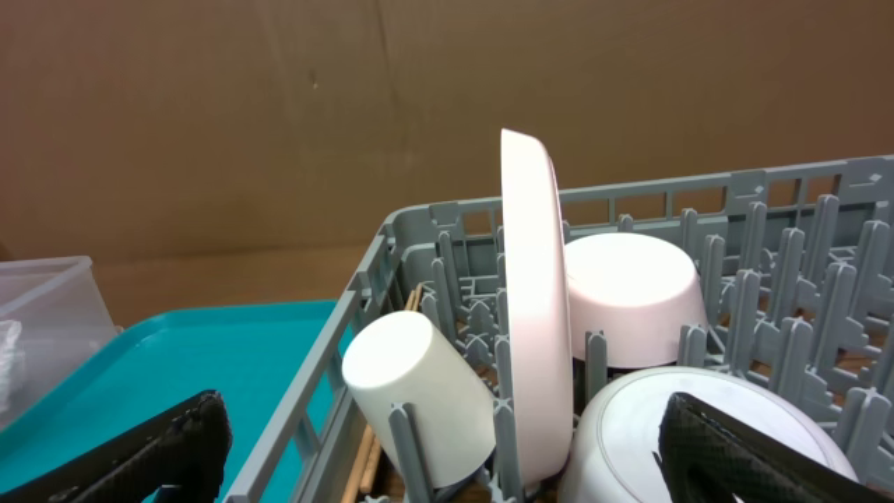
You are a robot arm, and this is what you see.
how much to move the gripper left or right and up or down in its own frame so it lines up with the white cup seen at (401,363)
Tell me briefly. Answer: Shift 2.2 cm left and 8.1 cm down.
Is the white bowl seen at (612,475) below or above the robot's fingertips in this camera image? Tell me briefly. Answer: The white bowl seen at (612,475) appears below the robot's fingertips in the camera image.
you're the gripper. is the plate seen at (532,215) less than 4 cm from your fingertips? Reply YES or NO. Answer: NO.
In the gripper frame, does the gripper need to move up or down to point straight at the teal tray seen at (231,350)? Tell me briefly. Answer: Shift down.
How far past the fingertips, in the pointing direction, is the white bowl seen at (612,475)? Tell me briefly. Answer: About 4.8 cm, forward only.
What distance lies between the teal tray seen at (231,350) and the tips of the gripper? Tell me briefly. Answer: It measures 43.3 cm.
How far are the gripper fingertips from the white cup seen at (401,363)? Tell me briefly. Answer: My estimate: 14.5 cm.
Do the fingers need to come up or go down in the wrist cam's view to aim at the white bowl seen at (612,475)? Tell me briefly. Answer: Down, in the image.
